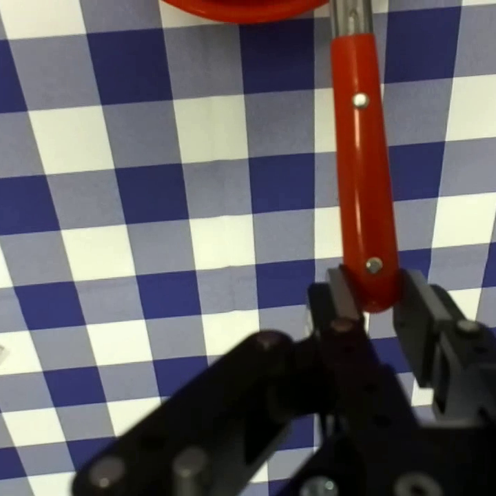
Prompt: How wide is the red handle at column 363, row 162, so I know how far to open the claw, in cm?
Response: 1.6 cm

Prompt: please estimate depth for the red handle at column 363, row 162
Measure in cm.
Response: 16.2 cm

